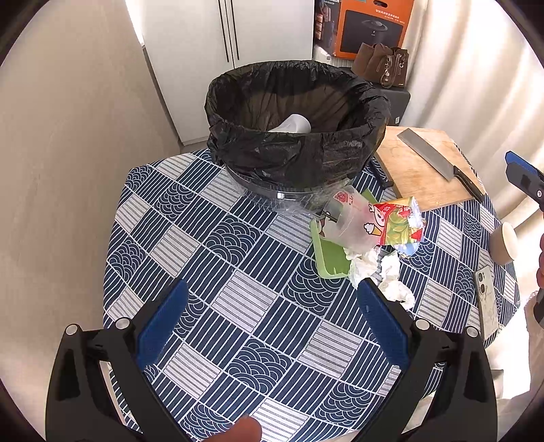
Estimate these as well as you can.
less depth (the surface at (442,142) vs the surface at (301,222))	The surface at (301,222).
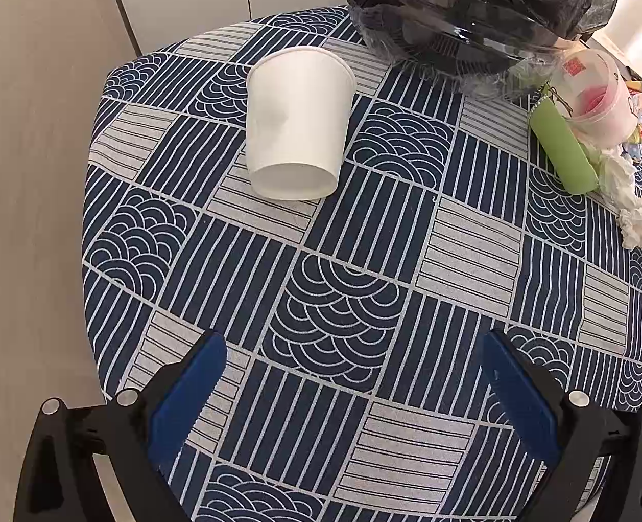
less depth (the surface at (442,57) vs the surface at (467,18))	The surface at (467,18).
